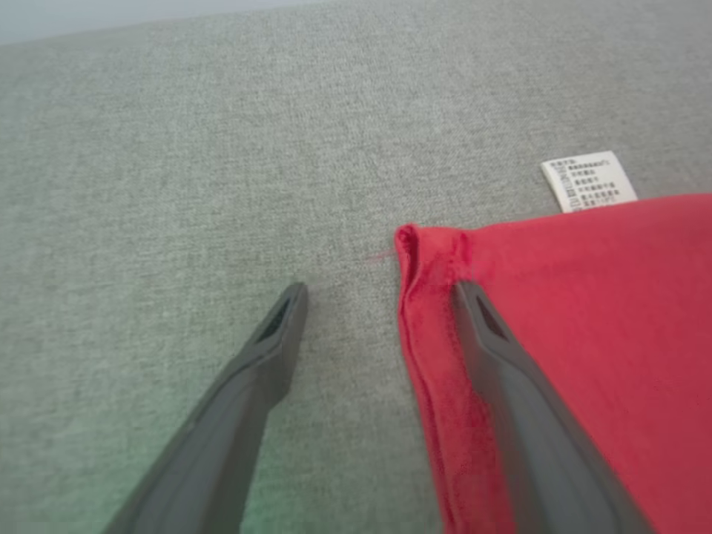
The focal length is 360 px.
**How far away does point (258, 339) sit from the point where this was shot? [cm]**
8.5 cm.

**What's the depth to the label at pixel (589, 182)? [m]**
0.112 m.

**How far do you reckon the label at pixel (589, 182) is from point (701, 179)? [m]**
0.043 m.

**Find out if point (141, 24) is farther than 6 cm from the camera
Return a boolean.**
True

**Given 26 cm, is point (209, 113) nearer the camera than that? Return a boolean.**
True

